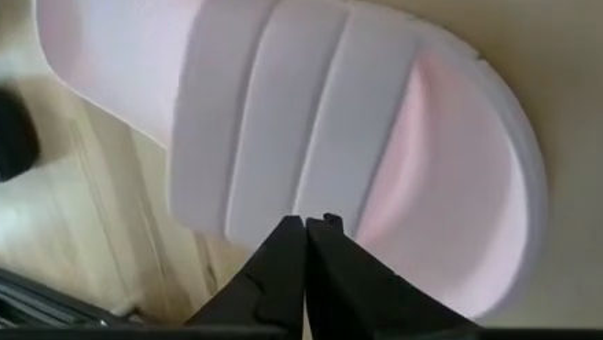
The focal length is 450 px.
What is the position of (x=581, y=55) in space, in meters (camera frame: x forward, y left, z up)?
(0.141, -0.085, 0.035)

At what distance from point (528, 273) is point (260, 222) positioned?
0.10 m

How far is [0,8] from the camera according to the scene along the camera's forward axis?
0.28m

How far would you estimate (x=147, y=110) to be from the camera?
0.748 feet

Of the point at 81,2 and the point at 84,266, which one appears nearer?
the point at 81,2

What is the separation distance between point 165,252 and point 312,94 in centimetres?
19.7

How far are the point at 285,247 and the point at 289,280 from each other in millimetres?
14

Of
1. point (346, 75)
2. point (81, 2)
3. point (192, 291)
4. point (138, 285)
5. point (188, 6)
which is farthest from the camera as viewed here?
point (138, 285)

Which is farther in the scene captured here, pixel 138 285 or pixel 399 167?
pixel 138 285

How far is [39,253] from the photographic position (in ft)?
1.30

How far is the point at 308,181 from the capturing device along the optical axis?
15.0 cm

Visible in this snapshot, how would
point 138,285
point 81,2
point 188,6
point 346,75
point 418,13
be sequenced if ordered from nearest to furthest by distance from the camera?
1. point 346,75
2. point 418,13
3. point 188,6
4. point 81,2
5. point 138,285

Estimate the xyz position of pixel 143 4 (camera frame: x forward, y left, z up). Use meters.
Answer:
(0.200, 0.074, 0.077)

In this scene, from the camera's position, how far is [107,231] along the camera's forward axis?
0.32 m

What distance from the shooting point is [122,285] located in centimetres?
34.0

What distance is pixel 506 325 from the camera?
0.623 ft

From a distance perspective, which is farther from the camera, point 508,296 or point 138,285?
point 138,285

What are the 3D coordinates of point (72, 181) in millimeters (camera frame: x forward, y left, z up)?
(319, 171, -8)

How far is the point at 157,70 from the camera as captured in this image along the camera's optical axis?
0.701 ft

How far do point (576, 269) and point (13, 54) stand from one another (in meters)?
0.35

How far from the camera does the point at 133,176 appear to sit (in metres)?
0.28

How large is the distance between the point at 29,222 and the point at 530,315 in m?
0.39

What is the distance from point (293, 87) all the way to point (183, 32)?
3.25 inches
